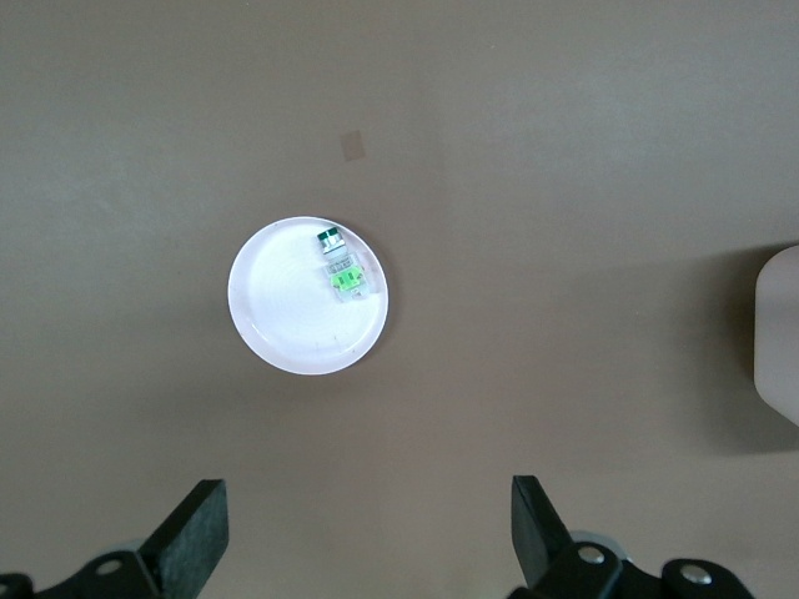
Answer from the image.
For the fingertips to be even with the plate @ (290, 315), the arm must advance 41.3 cm.
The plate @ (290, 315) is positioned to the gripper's left.
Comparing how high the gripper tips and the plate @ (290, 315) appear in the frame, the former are lower.
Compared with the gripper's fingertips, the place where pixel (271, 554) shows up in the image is lower.
